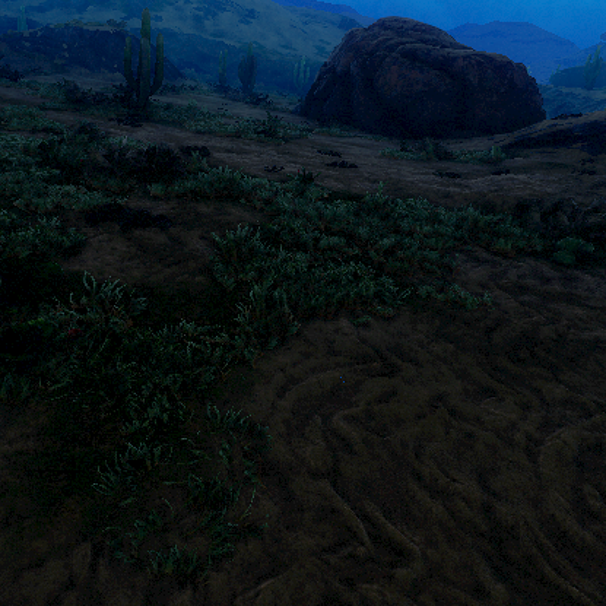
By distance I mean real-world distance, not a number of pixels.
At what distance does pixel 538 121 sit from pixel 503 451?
15.8 metres

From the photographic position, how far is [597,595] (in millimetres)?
1982

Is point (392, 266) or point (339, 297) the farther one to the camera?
point (392, 266)

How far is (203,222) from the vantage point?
17.9 feet

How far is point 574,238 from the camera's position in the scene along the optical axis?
235 inches

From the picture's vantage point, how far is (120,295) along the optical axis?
3.29 metres

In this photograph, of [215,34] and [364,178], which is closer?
[364,178]

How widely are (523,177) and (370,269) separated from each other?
6.45m

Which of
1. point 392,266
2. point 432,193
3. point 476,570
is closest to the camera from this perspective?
point 476,570

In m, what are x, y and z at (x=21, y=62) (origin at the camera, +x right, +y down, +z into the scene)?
(-18.09, -15.48, 28.03)

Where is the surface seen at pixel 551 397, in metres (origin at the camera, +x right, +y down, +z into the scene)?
(1.61, 0.60, 3.18)

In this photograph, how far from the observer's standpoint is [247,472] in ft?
7.18

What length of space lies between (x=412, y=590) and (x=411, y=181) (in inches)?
336

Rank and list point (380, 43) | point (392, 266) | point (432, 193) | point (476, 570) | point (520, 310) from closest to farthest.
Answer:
point (476, 570)
point (520, 310)
point (392, 266)
point (432, 193)
point (380, 43)

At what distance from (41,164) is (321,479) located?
6.88 m

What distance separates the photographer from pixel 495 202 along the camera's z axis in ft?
25.3

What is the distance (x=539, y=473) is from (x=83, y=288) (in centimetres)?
323

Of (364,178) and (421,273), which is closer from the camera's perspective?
(421,273)

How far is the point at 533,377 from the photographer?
3.39 m

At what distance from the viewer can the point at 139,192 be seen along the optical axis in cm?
624

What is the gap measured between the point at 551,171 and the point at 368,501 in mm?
10684

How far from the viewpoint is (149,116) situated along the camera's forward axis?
41.3 ft

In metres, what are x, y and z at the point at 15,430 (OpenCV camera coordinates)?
(-1.37, 0.60, 2.21)
